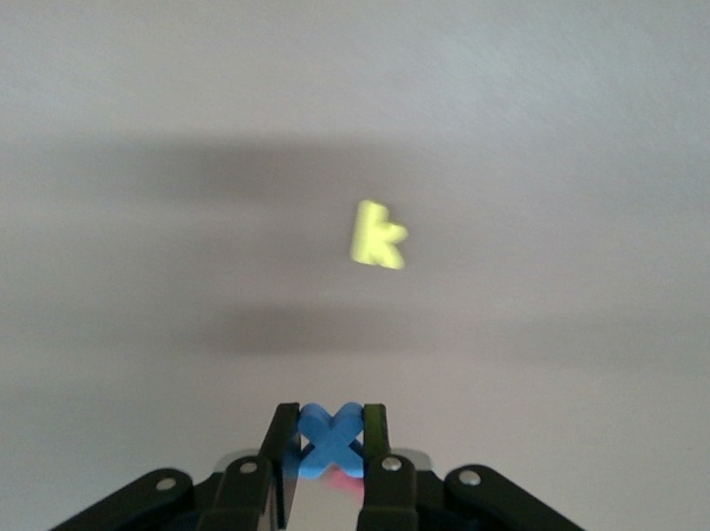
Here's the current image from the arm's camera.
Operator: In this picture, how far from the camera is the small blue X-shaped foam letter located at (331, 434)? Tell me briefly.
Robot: It's roughly 14.7 centimetres from the lens.
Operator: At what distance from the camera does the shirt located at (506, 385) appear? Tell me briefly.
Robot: I can't tell, because I don't see any shirt.
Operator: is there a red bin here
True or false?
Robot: False
